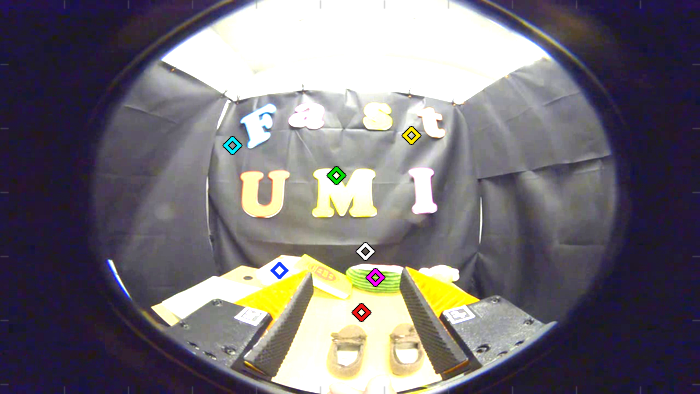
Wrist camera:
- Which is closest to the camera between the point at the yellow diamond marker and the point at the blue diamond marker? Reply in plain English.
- The point at the blue diamond marker is closer.
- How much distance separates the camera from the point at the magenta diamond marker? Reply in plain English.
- Approximately 26.3 inches.
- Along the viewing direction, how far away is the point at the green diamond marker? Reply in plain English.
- Maybe 40.6 inches.
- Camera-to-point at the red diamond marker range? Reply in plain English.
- About 20.6 inches from the camera.
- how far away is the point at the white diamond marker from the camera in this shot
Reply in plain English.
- 38.8 inches or so.
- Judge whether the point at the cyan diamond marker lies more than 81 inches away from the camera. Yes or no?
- No
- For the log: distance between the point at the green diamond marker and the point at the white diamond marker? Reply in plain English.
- About 20.7 inches.
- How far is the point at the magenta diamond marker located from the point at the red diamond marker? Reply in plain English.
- It comes to 7.2 inches.
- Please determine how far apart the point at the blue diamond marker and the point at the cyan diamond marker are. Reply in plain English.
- 42.4 inches or so.
